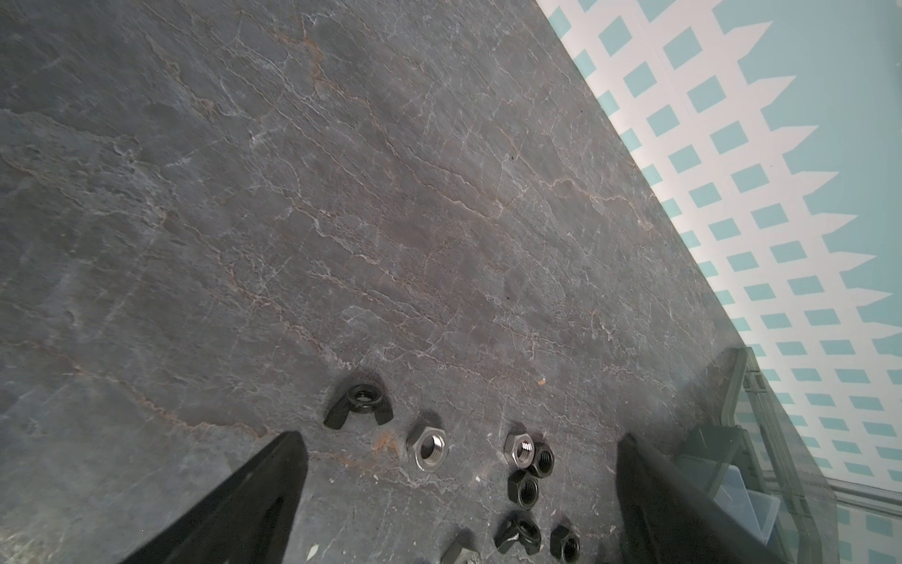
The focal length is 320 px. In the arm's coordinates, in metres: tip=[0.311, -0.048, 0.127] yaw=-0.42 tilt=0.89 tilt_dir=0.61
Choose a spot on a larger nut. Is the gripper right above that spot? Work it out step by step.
Larger nut: at (521, 482)
Spot straight below the gripper: (361, 413)
Error right in the picture ≈ 0.119 m
Error up in the picture ≈ -0.052 m
Picture right, in the arm's axes = (cos(yaw), sin(yaw)) = (cos(-0.42), sin(-0.42)) = (0.913, -0.408)
Picture up, in the arm's axes = (-sin(yaw), cos(yaw)) = (0.408, 0.913)
Move = error right × picture right + error up × picture up = 0.119 × (0.913, -0.408) + (-0.052) × (0.408, 0.913) = (0.087, -0.096) m
Target = tip + move = (0.311, -0.048) + (0.087, -0.096) = (0.398, -0.144) m
Length of the move = √(0.087² + (-0.096)²) = 0.130 m
Lined up (within 0.02 m)? 0.130 ≥ 0.02, so no
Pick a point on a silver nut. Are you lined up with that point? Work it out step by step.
Silver nut: at (427, 443)
Spot straight below the gripper: (361, 413)
Error right in the picture ≈ 0.049 m
Error up in the picture ≈ -0.022 m
Picture right, in the arm's axes = (cos(yaw), sin(yaw)) = (cos(-0.42), sin(-0.42)) = (0.913, -0.408)
Picture up, in the arm's axes = (-sin(yaw), cos(yaw)) = (0.408, 0.913)
Move = error right × picture right + error up × picture up = 0.049 × (0.913, -0.408) + (-0.022) × (0.408, 0.913) = (0.036, -0.040) m
Target = tip + move = (0.311, -0.048) + (0.036, -0.040) = (0.347, -0.088) m
Length of the move = √(0.036² + (-0.040)²) = 0.054 m
Lined up (within 0.02 m)? 0.054 ≥ 0.02, so no
